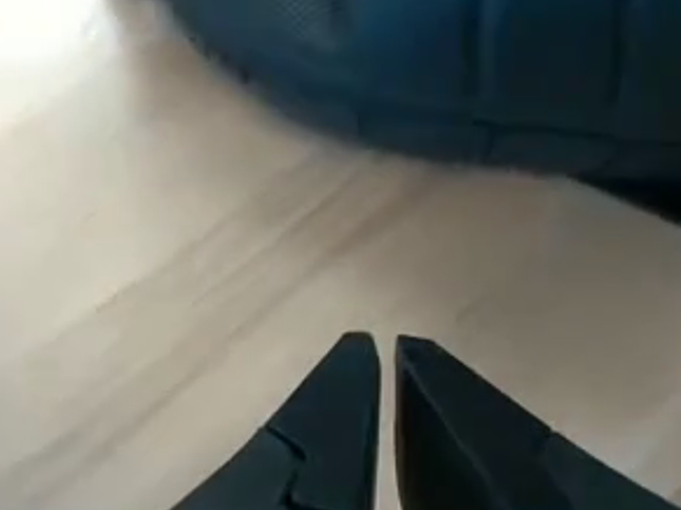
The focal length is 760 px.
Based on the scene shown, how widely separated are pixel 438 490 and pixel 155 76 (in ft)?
0.407

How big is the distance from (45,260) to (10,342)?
18mm

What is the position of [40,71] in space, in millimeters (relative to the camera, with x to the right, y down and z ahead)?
(-68, -42, 169)

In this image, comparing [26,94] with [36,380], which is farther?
[26,94]

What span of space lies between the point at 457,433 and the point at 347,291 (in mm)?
81

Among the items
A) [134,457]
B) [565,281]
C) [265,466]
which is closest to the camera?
[265,466]

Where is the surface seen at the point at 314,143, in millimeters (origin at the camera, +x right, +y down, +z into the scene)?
(-6, -25, 167)

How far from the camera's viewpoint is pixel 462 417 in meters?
0.078

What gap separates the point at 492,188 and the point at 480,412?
0.094 m

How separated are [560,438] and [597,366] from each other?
3.31 inches

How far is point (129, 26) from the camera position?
0.176 meters

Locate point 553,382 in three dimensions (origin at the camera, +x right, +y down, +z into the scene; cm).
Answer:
(4.2, 2.5, 15.0)

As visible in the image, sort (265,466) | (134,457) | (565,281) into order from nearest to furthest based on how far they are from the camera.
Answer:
(265,466), (134,457), (565,281)

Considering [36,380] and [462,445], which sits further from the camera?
[36,380]

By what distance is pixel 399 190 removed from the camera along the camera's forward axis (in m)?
0.165

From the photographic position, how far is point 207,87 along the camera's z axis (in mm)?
171

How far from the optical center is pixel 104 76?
17.0cm

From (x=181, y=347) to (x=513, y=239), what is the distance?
0.238 feet

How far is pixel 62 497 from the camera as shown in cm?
13.4

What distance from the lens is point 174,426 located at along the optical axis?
0.141m

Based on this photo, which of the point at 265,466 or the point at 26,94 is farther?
the point at 26,94

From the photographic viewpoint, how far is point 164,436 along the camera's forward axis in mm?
140

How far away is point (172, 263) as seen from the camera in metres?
0.153
